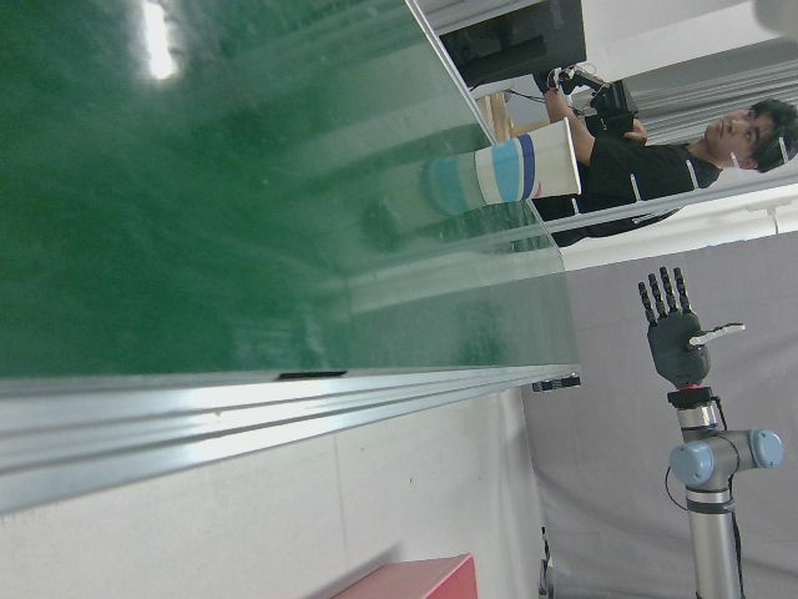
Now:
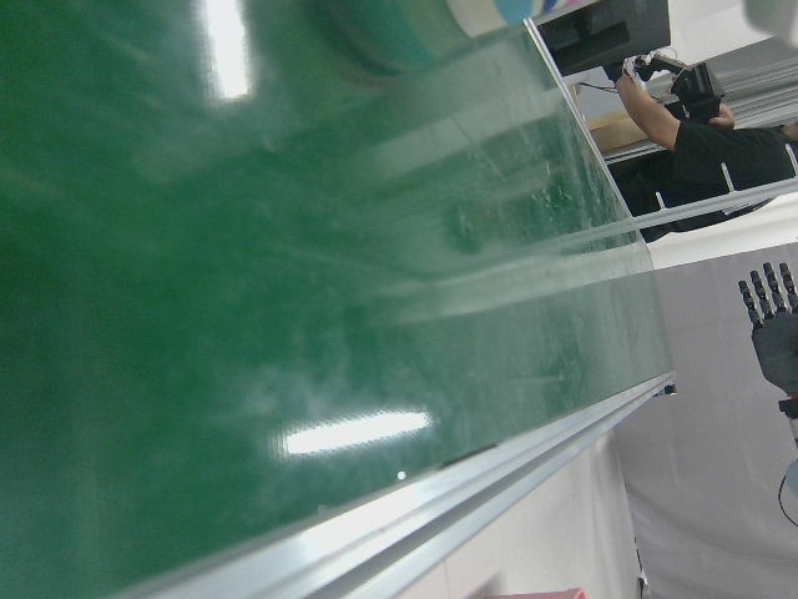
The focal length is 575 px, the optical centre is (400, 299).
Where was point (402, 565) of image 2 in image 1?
[235, 441]
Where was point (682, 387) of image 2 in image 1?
[587, 380]
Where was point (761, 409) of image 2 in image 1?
[656, 402]
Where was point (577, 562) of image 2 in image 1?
[481, 538]
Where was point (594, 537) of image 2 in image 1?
[499, 517]
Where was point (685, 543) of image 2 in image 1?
[585, 525]
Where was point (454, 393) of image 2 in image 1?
[299, 326]
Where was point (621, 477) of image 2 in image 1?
[530, 464]
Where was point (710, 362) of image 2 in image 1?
[613, 358]
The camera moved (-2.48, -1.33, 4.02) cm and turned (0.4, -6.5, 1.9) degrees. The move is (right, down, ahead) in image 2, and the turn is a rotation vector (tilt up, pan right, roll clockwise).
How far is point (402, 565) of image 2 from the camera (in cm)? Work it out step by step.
Match in image 1: (235, 441)
Lens distortion: small
Without the rotation = (235, 441) rotated by (-0.4, 6.5, -1.9) degrees = (308, 446)
Parallax in y = 446 - 565 = -119 px
Pixels from centre = 446 - 299 = 147 px
Depth = (focal length × move down - pixels from centre × move ahead) / parallax = (575 × (-1.33) - 147 × 4.02) / (-119) = (-764.75 - 590.94) / (-119) = -1355.69 / (-119) = 11.4 cm
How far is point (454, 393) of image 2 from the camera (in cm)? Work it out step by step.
Match in image 1: (299, 326)
Lens distortion: small
Without the rotation = (299, 326) rotated by (-0.4, 6.5, -1.9) degrees = (366, 332)
Parallax in x = 366 - 454 = -88 px
Pixels from centre = 366 - 400 = -34 px
Depth = (focal length × move right - pixels from centre × move ahead) / parallax = (575 × (-2.48) - (-34) × 4.02) / (-88) = (-1426 - (-136.68)) / (-88) = -1289.32 / (-88) = 14.7 cm
